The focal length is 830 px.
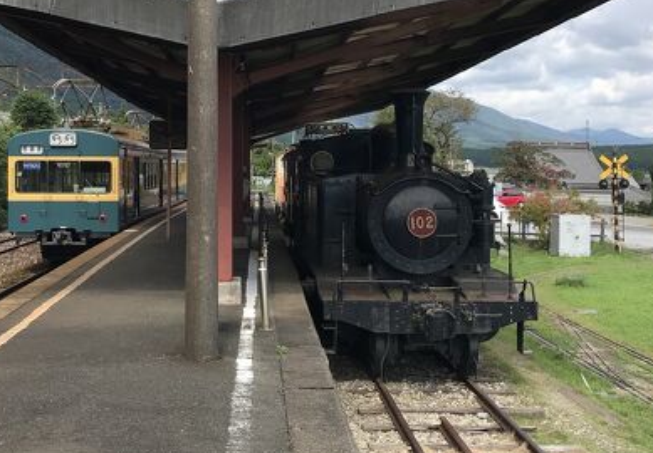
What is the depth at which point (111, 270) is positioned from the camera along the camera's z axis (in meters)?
13.6

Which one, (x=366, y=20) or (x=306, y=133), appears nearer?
(x=366, y=20)

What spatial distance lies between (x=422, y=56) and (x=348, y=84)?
309cm

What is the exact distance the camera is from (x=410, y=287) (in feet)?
33.0

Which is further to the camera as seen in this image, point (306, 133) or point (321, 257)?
point (306, 133)

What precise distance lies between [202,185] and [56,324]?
3.16 m

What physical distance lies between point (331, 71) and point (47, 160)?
729 cm

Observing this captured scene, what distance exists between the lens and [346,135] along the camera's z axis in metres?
12.7

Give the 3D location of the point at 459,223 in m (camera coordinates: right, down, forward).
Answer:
(1.58, -0.04, 10.19)

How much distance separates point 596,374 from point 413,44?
5172 mm

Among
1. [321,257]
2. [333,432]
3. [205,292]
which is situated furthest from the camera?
[321,257]

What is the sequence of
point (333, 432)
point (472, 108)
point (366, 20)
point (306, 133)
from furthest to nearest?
point (472, 108) > point (306, 133) > point (366, 20) > point (333, 432)

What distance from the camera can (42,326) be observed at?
9169 millimetres

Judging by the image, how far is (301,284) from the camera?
1255cm

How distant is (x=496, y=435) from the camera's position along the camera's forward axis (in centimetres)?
824

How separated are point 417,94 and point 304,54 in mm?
1749

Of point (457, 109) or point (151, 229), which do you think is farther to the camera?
point (457, 109)

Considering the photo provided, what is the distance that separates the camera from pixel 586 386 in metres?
10.9

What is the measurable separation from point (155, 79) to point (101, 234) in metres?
4.84

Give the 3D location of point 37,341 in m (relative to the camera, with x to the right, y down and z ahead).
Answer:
(-2.97, 1.18, 8.40)

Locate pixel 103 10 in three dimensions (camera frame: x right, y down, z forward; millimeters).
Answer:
(-2450, -2369, 8866)

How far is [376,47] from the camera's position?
11.5m

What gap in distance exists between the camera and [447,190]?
33.3ft
